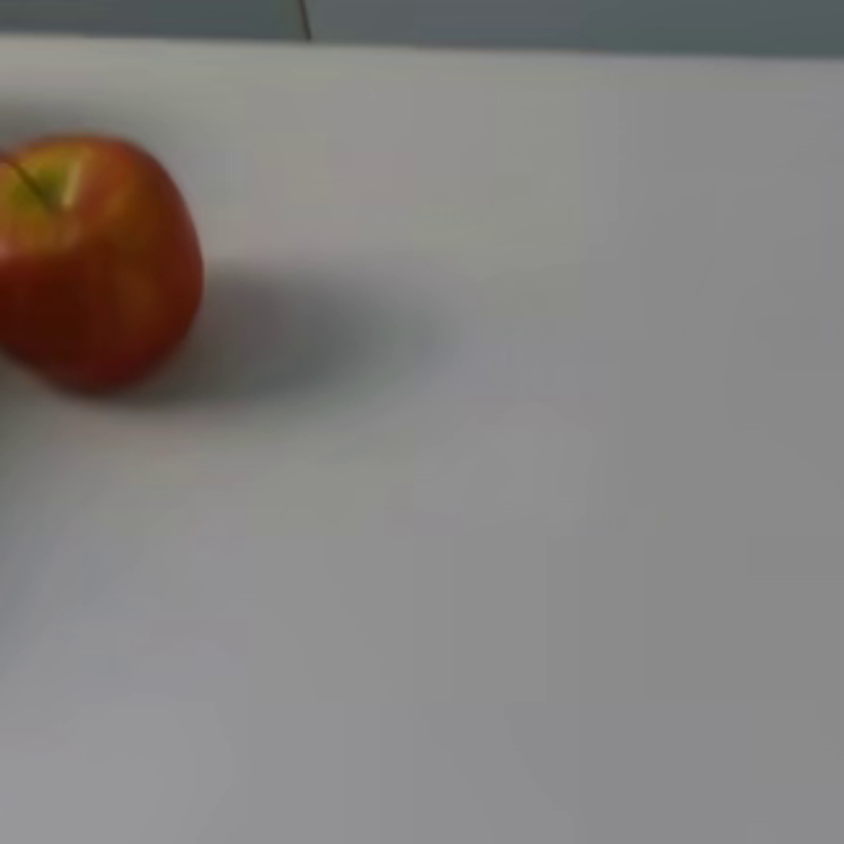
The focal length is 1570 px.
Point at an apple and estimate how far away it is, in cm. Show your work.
Position in the image: (76, 262)
Endpoints: (34, 143), (122, 387)
Apparent size = √((122 - 34)² + (387 - 143)²) = 259 px
Actual size ≈ 8.3 cm
Depth = focal length × actual size / apparent size = 1570 × 8.3 / 259 = 50.3 cm
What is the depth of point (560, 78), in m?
0.651
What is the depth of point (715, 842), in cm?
42.1
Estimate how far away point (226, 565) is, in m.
0.489
